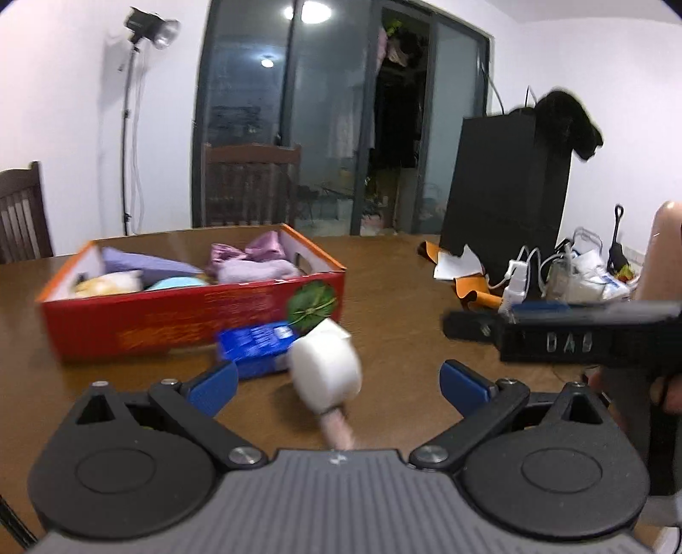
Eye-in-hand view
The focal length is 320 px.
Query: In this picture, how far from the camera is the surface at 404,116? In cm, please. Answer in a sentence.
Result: That's 281.0 cm.
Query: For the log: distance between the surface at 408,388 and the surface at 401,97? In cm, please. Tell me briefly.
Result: Straight line: 317.4 cm.
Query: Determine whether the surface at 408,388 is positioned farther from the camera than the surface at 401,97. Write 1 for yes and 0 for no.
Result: 0
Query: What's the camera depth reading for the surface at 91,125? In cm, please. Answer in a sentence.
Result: The surface at 91,125 sits about 117.4 cm away.
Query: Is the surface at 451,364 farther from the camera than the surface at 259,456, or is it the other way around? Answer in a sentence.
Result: The surface at 451,364 is further.
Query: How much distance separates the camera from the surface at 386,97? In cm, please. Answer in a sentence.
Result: The depth is 273.5 cm.
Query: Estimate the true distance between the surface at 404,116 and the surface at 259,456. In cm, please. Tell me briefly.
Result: 330.9 cm or so.
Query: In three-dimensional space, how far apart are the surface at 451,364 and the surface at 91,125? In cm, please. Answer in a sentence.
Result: I get 197.7 cm.
